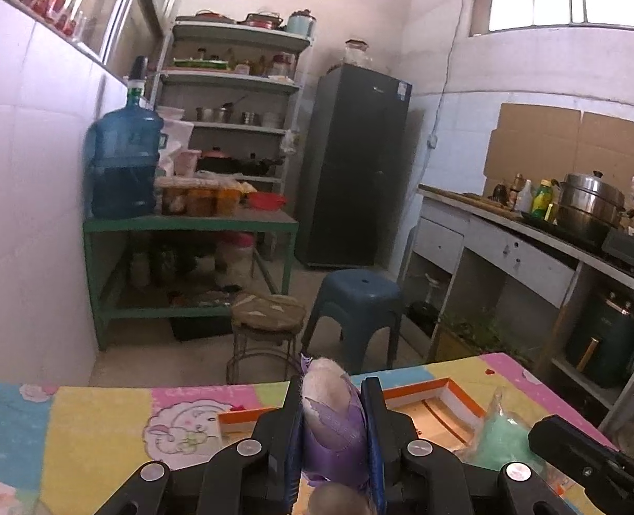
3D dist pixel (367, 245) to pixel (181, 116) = 1.7 metres
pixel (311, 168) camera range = 2.3 metres
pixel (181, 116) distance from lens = 1.9 metres
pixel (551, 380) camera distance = 0.9 metres
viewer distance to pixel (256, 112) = 2.3 metres
